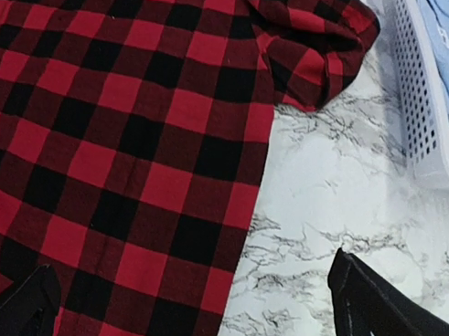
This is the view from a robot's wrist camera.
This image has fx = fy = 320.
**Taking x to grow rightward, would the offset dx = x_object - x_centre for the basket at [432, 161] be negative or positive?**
Positive.

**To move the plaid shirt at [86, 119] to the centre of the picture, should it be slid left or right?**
Right.

